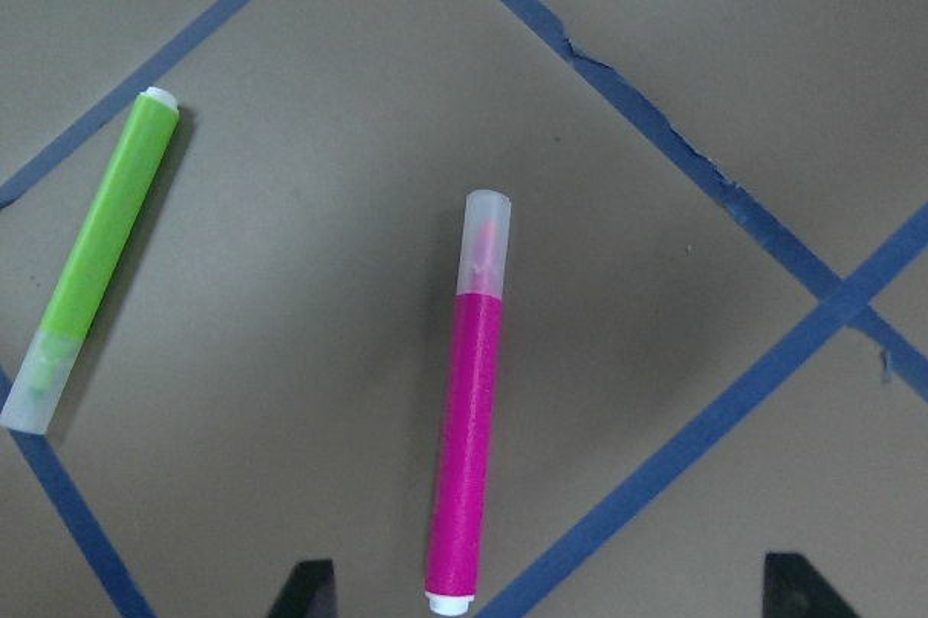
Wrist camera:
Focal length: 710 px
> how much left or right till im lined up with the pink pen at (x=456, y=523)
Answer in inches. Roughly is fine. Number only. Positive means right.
-1
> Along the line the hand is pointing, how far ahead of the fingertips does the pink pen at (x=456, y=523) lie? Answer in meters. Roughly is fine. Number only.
0.05
